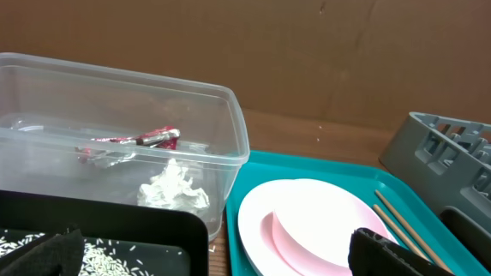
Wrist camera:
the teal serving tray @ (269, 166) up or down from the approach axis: down
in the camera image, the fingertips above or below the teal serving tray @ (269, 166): below
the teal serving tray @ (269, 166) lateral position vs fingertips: right: 3.2 inches
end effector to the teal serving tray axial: 12.1 inches
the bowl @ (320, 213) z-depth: 13.1 inches
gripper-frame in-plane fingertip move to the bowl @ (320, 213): right: 4.9 inches; down: 6.0 inches
